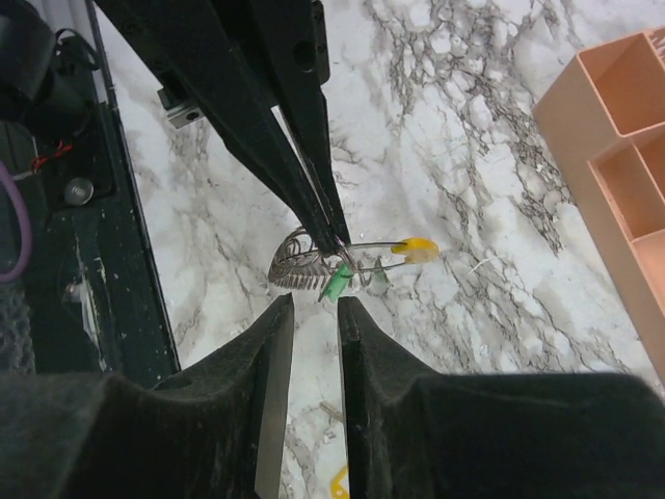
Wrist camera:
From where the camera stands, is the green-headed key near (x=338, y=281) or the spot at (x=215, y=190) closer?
the green-headed key near (x=338, y=281)

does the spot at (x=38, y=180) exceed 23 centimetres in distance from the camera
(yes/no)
yes

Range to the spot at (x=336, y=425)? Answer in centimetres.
36.9 centimetres

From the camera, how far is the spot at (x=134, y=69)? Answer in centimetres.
45.5 centimetres

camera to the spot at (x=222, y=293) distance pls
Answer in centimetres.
39.8 centimetres

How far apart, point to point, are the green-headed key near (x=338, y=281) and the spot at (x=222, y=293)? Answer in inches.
9.2 inches

